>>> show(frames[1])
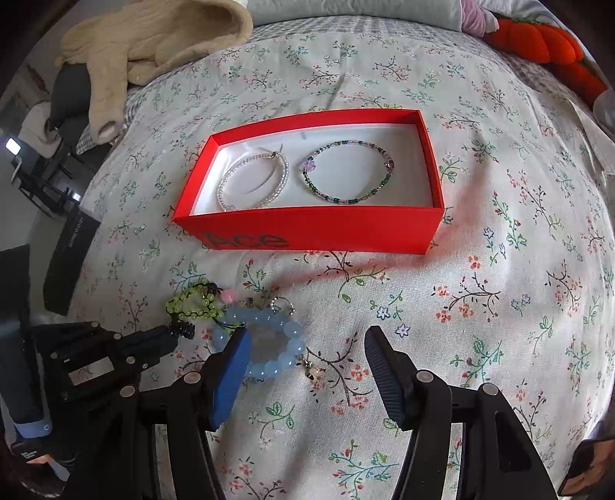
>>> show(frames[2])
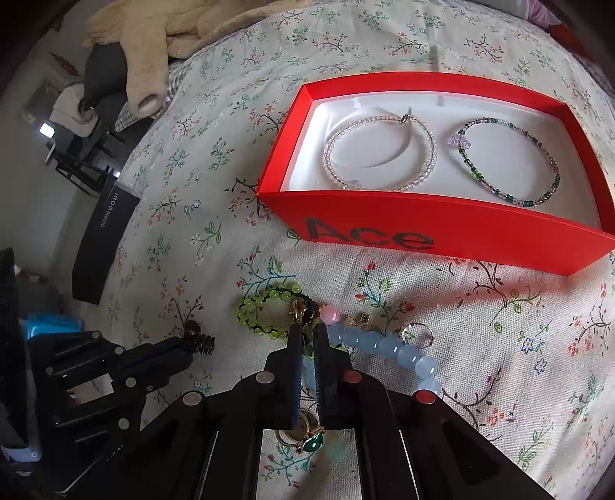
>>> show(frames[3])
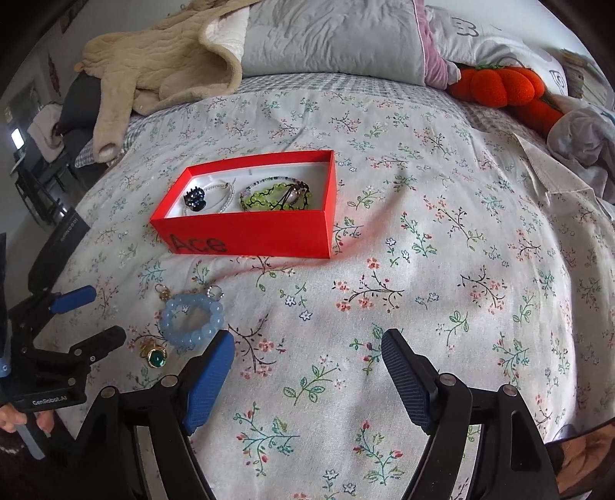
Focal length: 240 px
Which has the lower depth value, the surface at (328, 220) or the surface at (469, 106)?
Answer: The surface at (328, 220)
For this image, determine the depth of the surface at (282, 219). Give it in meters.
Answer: 0.18 m
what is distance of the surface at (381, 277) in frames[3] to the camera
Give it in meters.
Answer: 0.20 m
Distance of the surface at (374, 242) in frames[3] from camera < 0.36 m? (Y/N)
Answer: Y
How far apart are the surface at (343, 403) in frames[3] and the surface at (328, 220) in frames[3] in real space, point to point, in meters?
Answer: 0.14 m
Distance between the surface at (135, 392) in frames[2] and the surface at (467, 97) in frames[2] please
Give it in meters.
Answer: 0.25 m
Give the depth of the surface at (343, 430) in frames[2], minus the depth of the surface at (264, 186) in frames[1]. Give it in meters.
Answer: -0.06 m
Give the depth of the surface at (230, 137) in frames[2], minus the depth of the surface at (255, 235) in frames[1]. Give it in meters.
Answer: 0.05 m
